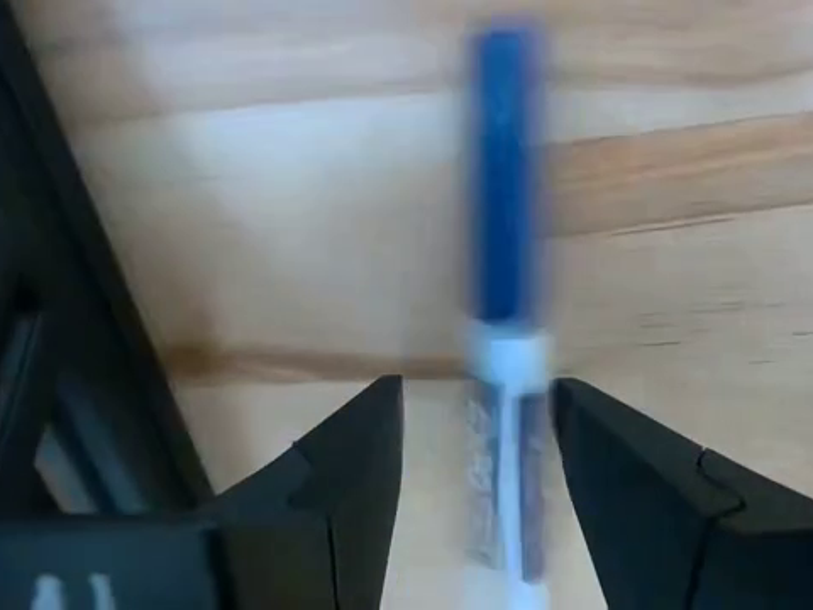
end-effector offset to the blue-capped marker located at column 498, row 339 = Right by 1 mm, then up by 13 mm, then forward by 3 mm.
